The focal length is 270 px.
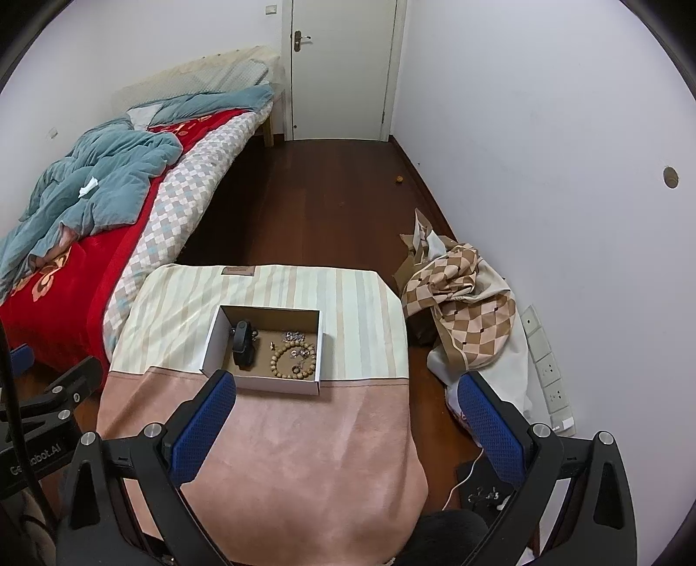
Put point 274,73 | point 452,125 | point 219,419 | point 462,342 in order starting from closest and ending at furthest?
point 219,419 → point 462,342 → point 452,125 → point 274,73

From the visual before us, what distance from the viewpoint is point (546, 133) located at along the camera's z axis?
20.47 inches

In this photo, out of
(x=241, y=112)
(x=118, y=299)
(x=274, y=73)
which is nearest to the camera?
(x=118, y=299)

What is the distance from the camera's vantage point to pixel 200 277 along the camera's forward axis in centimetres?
53.1

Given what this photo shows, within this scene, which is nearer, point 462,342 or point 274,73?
point 462,342

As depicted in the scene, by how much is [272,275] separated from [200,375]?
0.818ft

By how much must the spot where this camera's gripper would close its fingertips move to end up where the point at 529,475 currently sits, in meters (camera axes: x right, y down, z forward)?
(0.049, 0.012, -0.081)

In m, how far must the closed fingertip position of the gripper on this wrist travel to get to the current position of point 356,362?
0.326

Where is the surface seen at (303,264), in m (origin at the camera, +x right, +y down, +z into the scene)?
(-0.189, -0.140, 1.176)

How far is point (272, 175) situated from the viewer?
1.657 m

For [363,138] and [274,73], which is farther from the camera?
[363,138]

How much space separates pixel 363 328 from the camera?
1.586 feet

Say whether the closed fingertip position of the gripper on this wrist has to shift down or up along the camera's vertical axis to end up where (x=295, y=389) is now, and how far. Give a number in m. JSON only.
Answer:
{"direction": "down", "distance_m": 0.105}

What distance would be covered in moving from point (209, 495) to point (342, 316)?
1.293 feet

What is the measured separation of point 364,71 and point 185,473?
2395mm

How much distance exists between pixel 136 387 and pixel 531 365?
103.1 cm

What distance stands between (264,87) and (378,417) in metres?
2.048

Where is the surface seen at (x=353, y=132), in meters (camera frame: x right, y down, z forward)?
(0.065, -1.444, 2.059)

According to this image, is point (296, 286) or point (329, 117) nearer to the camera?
point (296, 286)

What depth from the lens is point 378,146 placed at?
206.7cm

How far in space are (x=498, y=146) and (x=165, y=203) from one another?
116.8cm

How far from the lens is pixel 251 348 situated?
427 mm

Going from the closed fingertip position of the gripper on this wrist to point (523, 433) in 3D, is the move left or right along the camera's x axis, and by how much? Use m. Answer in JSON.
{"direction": "right", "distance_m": 0.056}

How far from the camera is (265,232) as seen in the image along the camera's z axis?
129.1 cm

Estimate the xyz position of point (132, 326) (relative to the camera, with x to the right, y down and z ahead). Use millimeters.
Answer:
(-454, 65, 435)

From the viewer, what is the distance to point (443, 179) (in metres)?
1.286

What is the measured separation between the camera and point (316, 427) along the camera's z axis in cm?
37.4
